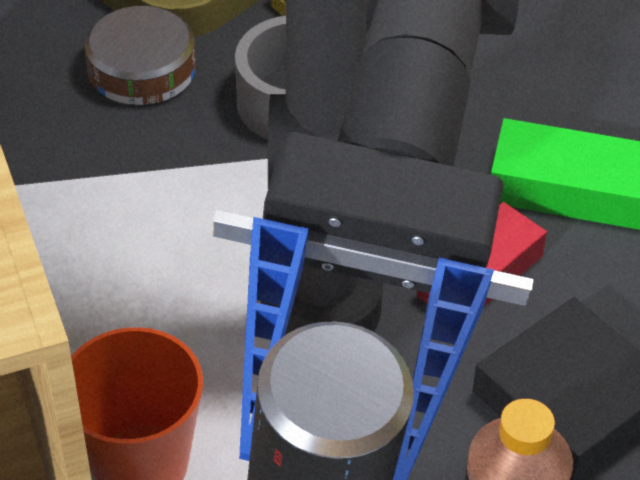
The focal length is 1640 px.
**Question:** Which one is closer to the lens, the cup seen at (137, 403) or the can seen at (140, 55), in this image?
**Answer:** the cup

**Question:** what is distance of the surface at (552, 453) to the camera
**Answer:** 37.0 inches

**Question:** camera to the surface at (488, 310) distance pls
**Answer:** 45.0 inches

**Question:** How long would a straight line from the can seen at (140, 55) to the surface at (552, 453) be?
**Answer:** 19.5 inches

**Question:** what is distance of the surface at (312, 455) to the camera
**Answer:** 21.4 inches

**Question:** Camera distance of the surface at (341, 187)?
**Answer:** 26.0 inches

